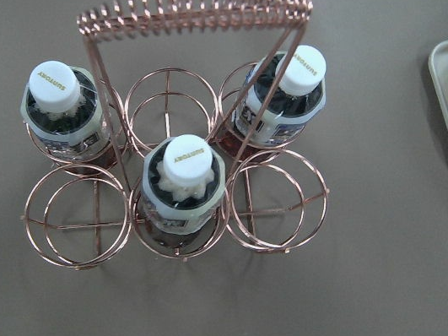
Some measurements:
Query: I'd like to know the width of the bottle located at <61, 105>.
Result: 5.7 cm.
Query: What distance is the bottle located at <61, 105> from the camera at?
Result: 27.2 cm.
